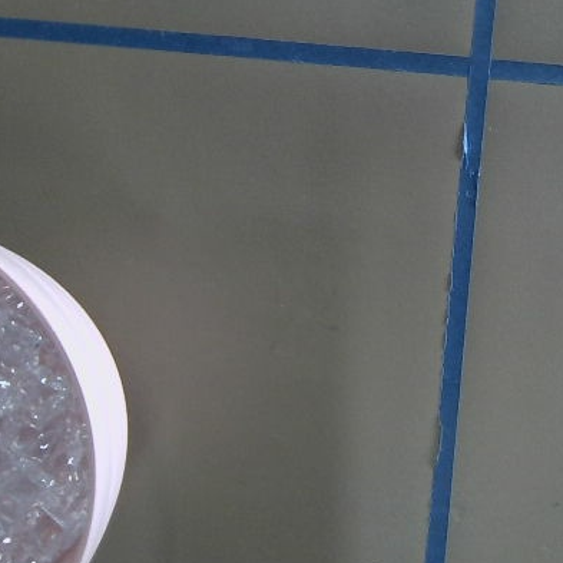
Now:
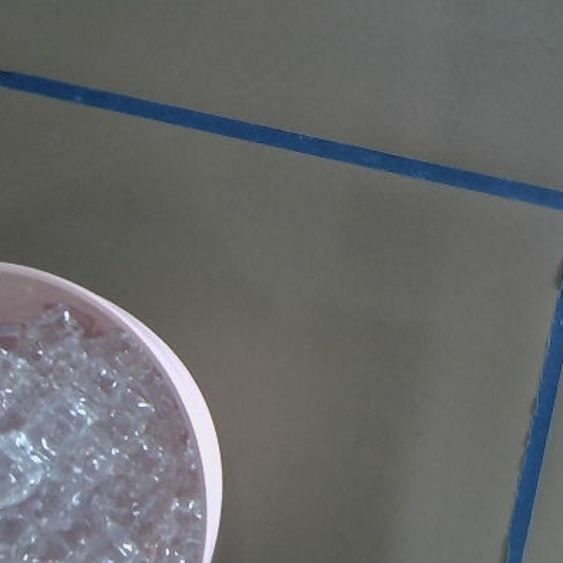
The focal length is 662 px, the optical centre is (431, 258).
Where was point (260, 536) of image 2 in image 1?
[188, 454]
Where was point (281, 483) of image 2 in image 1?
[201, 398]
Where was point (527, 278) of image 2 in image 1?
[426, 152]
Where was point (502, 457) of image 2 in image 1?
[423, 340]
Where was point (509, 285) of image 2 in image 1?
[408, 163]
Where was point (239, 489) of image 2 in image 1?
[159, 410]
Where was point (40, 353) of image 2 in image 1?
out of view
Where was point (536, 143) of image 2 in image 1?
[417, 6]
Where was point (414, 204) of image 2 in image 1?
[296, 89]
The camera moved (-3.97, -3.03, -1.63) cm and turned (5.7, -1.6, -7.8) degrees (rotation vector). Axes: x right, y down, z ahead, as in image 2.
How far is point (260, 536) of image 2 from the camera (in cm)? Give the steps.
In image 1: (188, 454)
Lens distortion: small
Corrected for the turn = (188, 454) rotated by (-5.7, 1.6, 7.8) degrees = (172, 490)
Shift in x = 172 − 260 = -88 px
Pixels from centre = 172 − 431 = -259 px
Depth = (focal length × move right − pixels from centre × move ahead) ÷ shift = (662 × (-3.97) − (-259) × (-1.63)) ÷ (-88) = (-2628.14 − 422.17) ÷ (-88) = -3050.31 ÷ (-88) = 34.7 cm
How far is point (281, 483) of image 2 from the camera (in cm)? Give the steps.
In image 1: (201, 398)
Lens distortion: small
Corrected for the turn = (201, 398) rotated by (-5.7, 1.6, 7.8) degrees = (195, 434)
Shift in x = 195 − 281 = -86 px
Pixels from centre = 195 − 431 = -236 px
Depth = (focal length × move right − pixels from centre × move ahead) ÷ shift = (662 × (-3.97) − (-236) × (-1.63)) ÷ (-86) = (-2628.14 − 384.68) ÷ (-86) = -3012.82 ÷ (-86) = 35.0 cm
